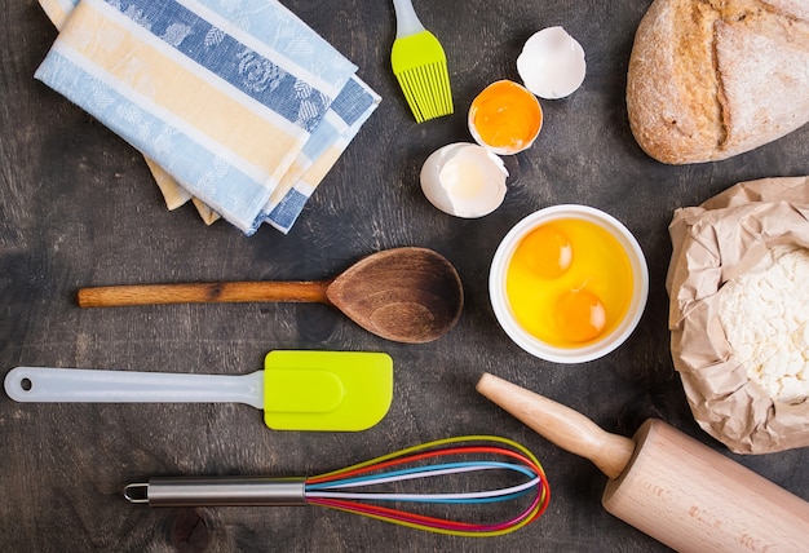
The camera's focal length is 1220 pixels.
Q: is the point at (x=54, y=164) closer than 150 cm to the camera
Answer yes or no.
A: Yes.
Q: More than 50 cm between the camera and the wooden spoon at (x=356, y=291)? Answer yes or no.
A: Yes.
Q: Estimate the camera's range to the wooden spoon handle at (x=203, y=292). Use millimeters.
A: Maybe 742 mm.
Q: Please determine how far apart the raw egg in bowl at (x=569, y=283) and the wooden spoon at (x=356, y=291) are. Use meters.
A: I'd say 0.129 m.
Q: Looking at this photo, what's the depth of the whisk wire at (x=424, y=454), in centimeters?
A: It's about 74.7 cm away.
